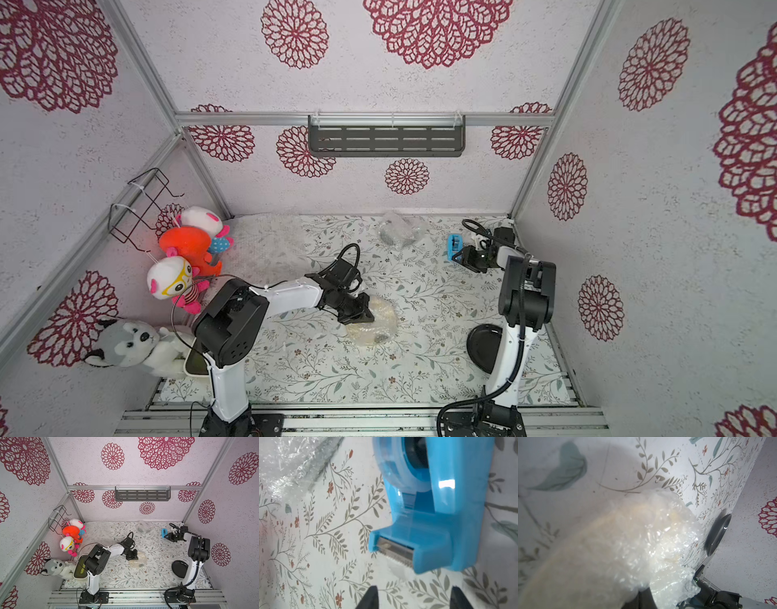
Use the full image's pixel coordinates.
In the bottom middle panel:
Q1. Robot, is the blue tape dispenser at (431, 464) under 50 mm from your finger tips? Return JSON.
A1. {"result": false}

